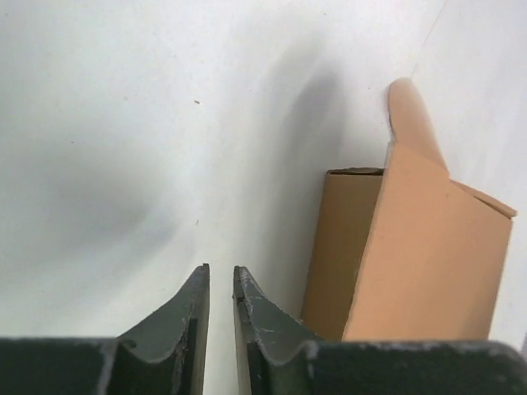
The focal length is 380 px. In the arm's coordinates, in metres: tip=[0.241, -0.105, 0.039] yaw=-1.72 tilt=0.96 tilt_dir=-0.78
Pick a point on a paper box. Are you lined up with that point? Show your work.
Paper box: pixel (431, 277)
Going straight down, the gripper lands at: (171, 261)
Gap right in the image ~ 0.131 m
Gap up in the image ~ -0.019 m
Image right, in the arm's axes = (cos(yaw), sin(yaw)) = (cos(-1.72), sin(-1.72)) = (-0.149, -0.989)
Image up, in the arm's axes = (-sin(yaw), cos(yaw)) = (0.989, -0.149)
Move = gap right * image right + gap up * image up = 0.131 * (-0.149, -0.989) + (-0.019) * (0.989, -0.149) = (-0.038, -0.127) m
Target = tip + move = (0.241, -0.105) + (-0.038, -0.127) = (0.203, -0.232) m
Length of the move = sqrt((-0.038)**2 + (-0.127)**2) = 0.133 m
Lined up (within 0.02 m)? 0.133 >= 0.02, so no
